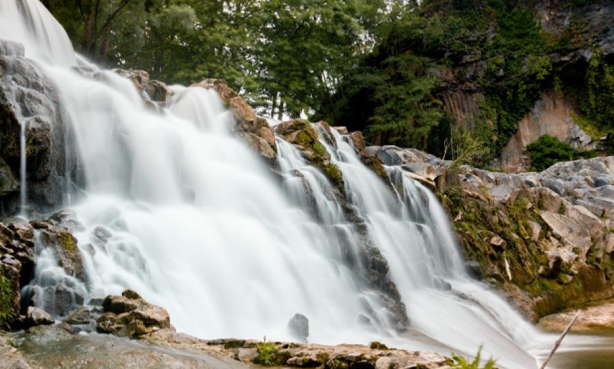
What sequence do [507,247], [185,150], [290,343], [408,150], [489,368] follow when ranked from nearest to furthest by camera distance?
[489,368] → [290,343] → [185,150] → [507,247] → [408,150]

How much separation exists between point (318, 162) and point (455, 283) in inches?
190

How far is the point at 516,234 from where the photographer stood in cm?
1501

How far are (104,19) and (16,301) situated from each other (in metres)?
18.1

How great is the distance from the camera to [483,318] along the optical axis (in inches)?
415

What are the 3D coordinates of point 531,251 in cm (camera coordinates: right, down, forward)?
(676, 202, 1474)

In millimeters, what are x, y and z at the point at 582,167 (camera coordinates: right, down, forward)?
(13649, -831, 24152)

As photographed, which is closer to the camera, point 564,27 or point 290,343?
point 290,343

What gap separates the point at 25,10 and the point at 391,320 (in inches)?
518

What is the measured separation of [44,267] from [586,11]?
34521mm

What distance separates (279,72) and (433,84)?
30.6ft

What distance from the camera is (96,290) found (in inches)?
268

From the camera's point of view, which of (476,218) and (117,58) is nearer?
(476,218)

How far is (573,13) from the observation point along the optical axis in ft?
103

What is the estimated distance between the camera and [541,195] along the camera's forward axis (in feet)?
55.7

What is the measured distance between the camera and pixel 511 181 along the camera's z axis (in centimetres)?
1739

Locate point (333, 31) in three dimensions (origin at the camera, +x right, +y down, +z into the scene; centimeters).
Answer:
(152, -880, 2836)

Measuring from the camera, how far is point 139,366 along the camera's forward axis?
184 inches

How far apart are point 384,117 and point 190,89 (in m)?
16.7

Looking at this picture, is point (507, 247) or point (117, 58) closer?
point (507, 247)

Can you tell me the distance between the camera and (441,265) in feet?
43.8

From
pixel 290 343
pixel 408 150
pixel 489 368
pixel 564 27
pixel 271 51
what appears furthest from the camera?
pixel 564 27

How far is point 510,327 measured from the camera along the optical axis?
10.7 meters
